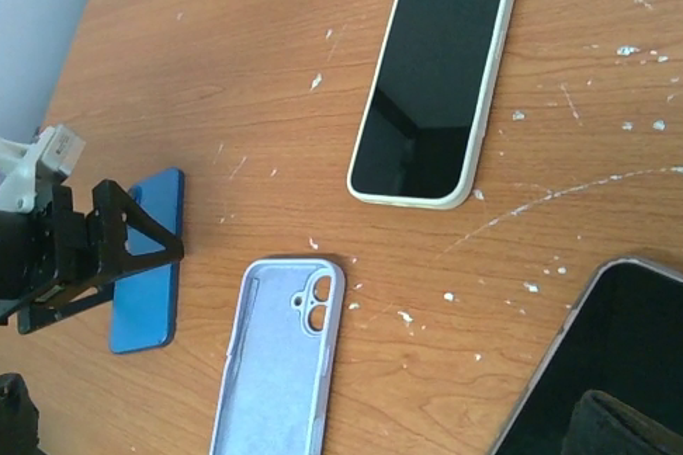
A gripper heading camera-right to come level with the blue phone halts here. Which error is this, stopped short or overshot?
overshot

If the camera turned away from the blue phone by mistake, from which edge of the view would the blue phone leave, right or left?
left

